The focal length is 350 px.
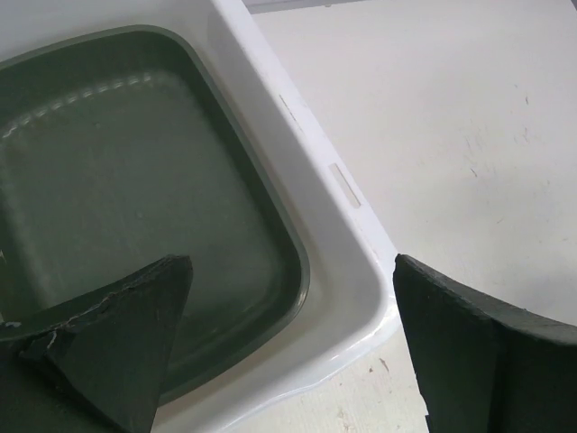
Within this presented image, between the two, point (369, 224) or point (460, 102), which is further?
point (460, 102)

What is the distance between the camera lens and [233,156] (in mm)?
412

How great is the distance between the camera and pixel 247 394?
0.741 ft

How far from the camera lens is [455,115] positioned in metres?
0.47

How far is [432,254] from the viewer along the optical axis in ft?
1.35

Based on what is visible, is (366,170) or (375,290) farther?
(366,170)

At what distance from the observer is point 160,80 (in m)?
0.43

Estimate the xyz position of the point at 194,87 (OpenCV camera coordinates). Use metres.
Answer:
(-0.115, -0.160, 0.427)

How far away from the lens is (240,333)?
35.7 cm

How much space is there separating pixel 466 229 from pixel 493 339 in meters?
0.39

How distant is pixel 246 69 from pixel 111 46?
198 millimetres

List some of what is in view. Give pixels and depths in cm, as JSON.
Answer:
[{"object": "grey-green tub", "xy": [118, 180], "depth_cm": 38.8}]

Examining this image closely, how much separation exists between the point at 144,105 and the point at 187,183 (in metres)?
0.11

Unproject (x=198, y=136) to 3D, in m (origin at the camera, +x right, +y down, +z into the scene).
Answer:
(-0.106, -0.098, 0.414)

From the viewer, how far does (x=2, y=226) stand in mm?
353

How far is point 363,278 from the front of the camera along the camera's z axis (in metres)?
0.26

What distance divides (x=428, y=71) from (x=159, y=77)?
35.5 cm

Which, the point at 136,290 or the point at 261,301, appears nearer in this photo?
the point at 136,290
